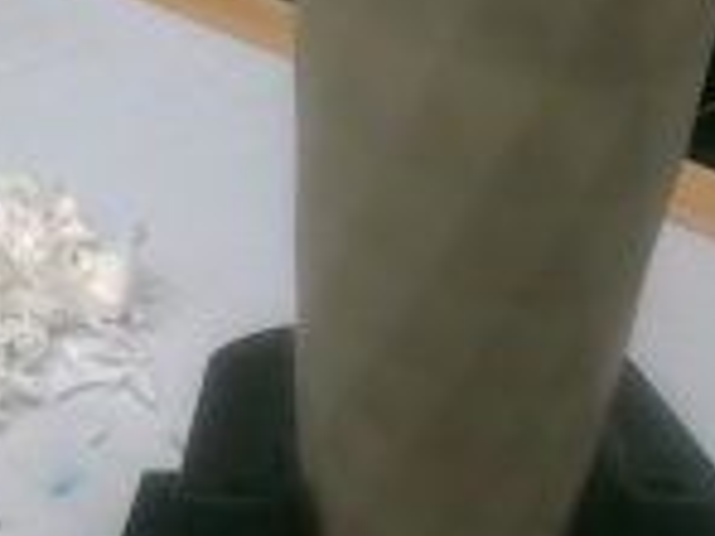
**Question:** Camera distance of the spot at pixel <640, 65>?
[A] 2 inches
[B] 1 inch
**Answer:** A

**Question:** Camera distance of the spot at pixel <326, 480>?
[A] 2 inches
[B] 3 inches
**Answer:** B

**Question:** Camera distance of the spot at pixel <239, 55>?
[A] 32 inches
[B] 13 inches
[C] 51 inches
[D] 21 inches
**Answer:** D

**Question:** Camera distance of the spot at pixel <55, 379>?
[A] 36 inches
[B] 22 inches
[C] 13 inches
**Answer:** C

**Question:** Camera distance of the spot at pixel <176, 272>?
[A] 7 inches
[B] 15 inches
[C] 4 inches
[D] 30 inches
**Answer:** B

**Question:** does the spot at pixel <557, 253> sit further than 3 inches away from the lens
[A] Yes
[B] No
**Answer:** B

